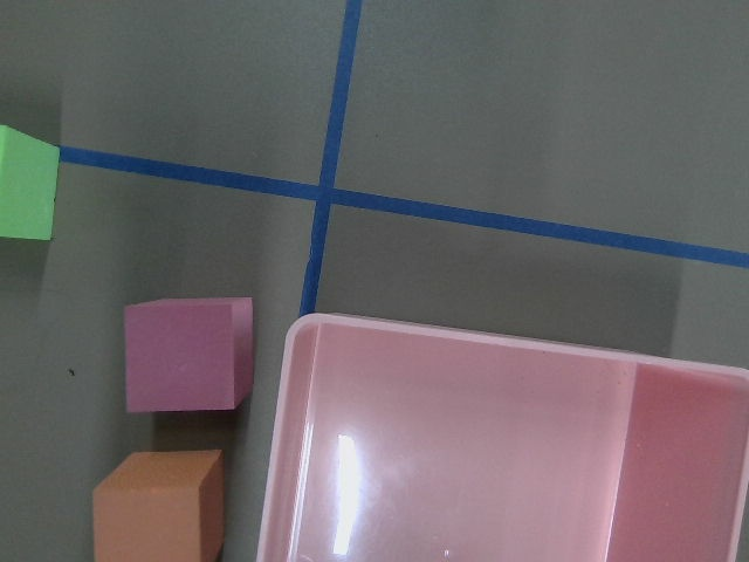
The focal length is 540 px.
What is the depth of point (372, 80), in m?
0.364
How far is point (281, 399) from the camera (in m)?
0.264
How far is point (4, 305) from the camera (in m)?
0.358
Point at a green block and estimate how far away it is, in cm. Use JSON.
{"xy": [29, 160], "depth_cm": 32.3}
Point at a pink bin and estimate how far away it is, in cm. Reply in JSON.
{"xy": [430, 444], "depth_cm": 37.6}
